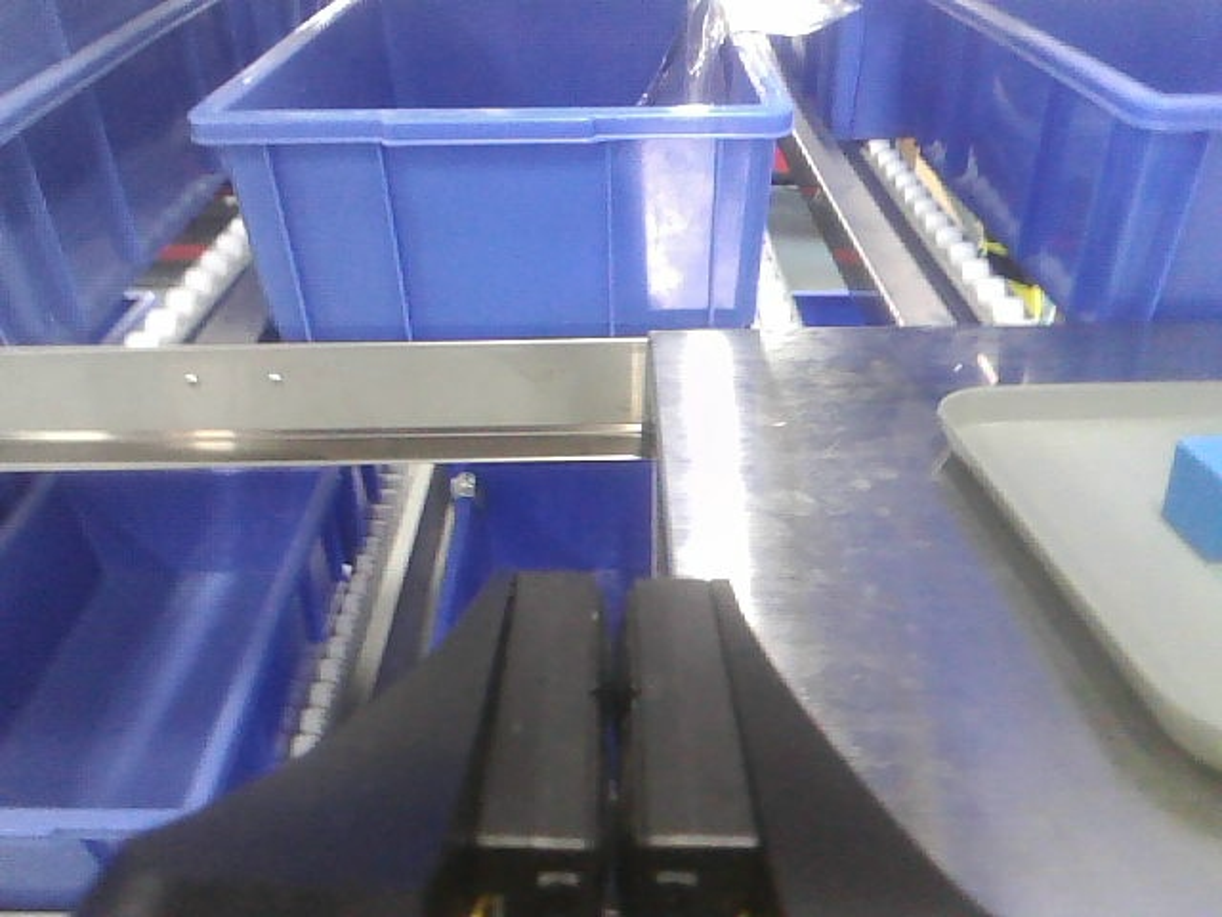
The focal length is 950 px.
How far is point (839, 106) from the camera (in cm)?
98.8
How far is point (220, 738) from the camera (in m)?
0.911
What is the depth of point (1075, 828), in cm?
26.4
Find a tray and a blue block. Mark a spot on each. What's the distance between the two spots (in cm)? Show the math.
Tray: at (1072, 457), depth ≈ 42.4 cm
Blue block: at (1180, 505), depth ≈ 36.5 cm
Difference across the image ≈ 1.9 cm
Depth difference = 42.4 - 36.5 = 5.9 cm
Distance = √(difference across the image² + depth difference²) = √(1.9² + 5.9²) = 6.2 cm
